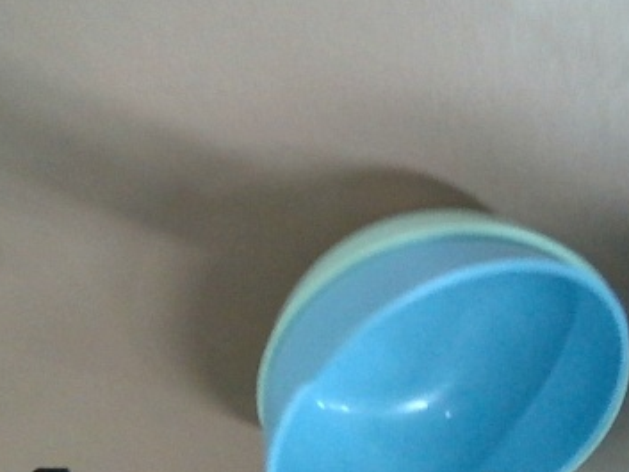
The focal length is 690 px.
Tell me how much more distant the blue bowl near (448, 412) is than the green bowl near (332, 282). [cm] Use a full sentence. From the camera, the blue bowl near (448, 412) is more distant than the green bowl near (332, 282) by 4 centimeters.
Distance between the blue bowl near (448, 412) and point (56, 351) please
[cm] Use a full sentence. Measured point to point, the blue bowl near (448, 412) and point (56, 351) are 17 centimeters apart.
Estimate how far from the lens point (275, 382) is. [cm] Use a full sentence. Point (275, 382) is at a depth of 24 centimeters.
